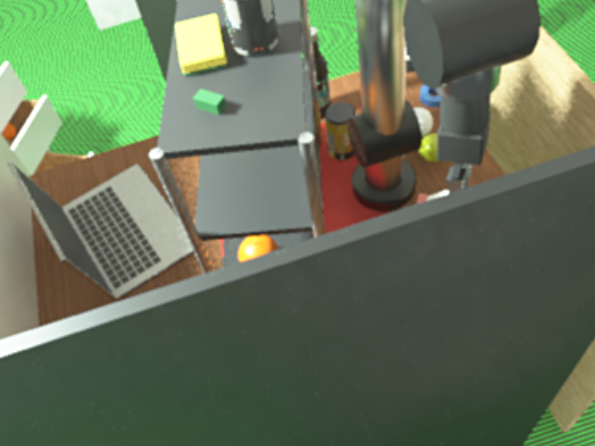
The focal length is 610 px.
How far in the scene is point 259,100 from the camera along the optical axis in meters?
0.894

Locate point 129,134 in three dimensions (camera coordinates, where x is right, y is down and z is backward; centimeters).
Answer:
(-75.7, -39.9, -271.9)

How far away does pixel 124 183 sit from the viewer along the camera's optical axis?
1.405 meters

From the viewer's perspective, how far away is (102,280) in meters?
1.222

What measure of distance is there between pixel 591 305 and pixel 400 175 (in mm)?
427

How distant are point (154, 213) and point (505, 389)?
2.736 ft

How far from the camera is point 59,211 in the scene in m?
1.317

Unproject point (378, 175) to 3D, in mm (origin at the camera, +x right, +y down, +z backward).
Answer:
(161, -95, -1237)

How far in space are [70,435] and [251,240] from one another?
0.493m

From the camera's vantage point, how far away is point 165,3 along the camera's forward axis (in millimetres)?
2599

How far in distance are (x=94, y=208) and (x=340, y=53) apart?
179.8 centimetres

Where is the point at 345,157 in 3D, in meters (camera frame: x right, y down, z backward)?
(0.105, -0.145, -1.370)

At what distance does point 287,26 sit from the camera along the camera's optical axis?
38.82 inches

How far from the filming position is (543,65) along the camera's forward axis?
130.0 centimetres

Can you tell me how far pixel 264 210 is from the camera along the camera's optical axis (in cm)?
104.2

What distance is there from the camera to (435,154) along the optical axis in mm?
1313
